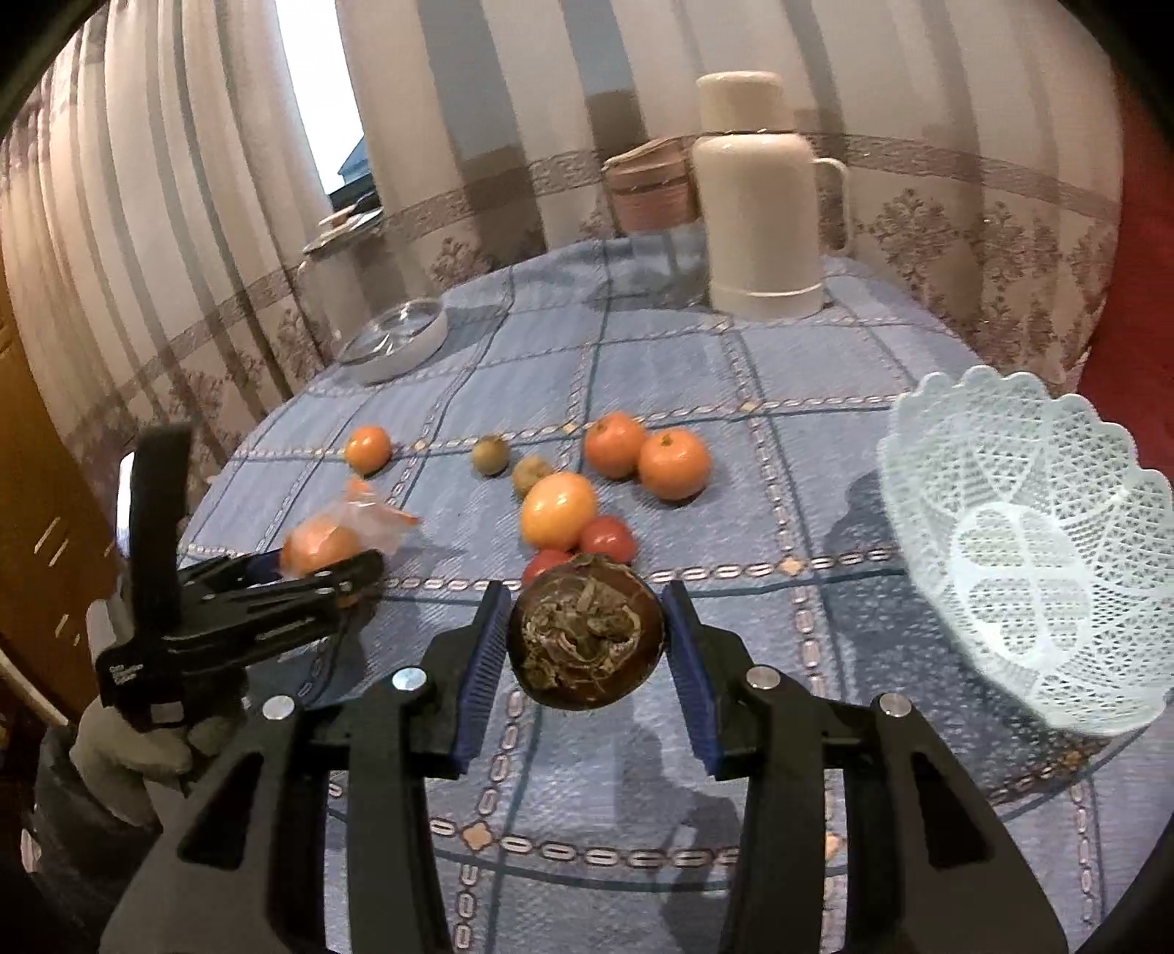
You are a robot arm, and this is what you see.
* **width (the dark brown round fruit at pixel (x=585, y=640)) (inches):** 1.6
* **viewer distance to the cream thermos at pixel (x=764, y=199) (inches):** 12.4
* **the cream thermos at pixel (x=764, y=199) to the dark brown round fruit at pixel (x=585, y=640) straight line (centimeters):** 38.9
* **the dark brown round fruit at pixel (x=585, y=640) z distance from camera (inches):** 4.0
